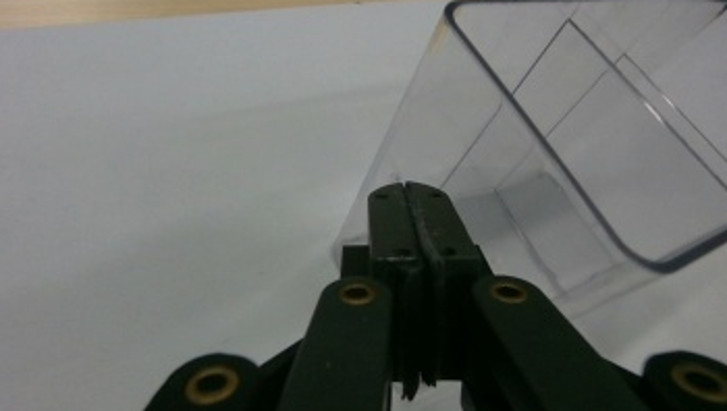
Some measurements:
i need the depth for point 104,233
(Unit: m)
The depth is 0.149 metres.
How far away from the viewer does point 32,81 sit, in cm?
About 17.1 centimetres.
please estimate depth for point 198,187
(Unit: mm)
Approximately 168 millimetres.
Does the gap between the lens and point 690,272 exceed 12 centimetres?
yes
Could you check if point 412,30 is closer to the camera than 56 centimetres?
yes
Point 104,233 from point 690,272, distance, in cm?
Estimated: 25.7 centimetres.
